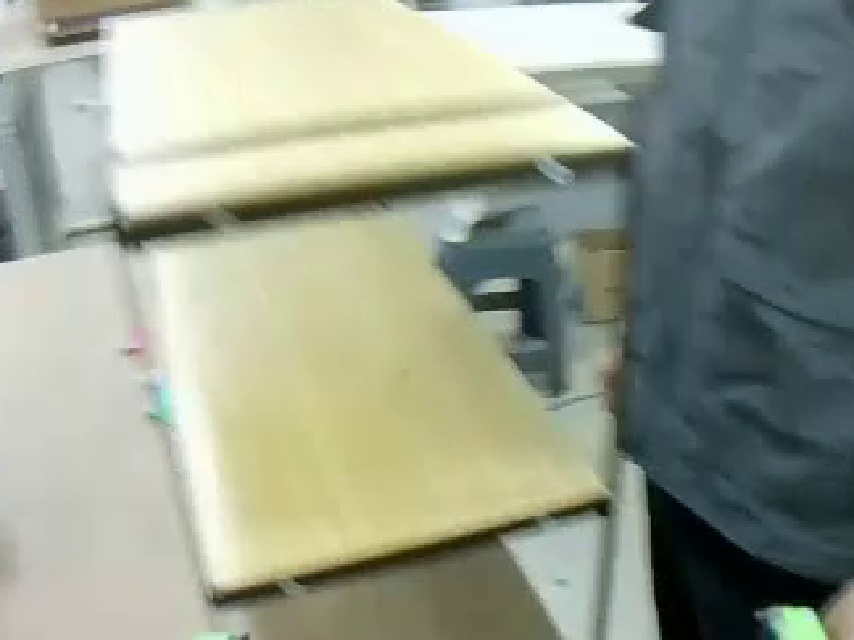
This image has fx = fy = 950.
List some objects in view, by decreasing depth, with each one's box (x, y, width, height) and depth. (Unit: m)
1. brown cardboard box: [575, 229, 52, 95], 2.652 m
2. gray stool: [438, 208, 131, 187], 2.263 m

